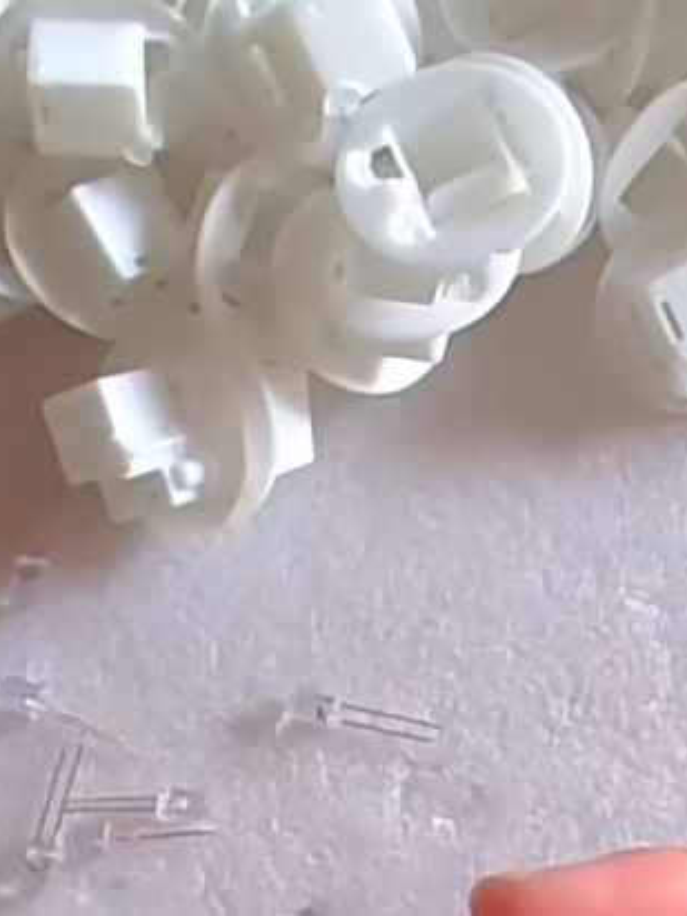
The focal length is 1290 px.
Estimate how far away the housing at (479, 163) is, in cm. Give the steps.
Opposite edges: (335, 163), (593, 163)
Real size ≈ 3.8 cm
Size in the image = 593 − 335 = 258 px
Distance = focal length × real size / size in the image = 1290 × 3.8 / 258 = 19.0 cm
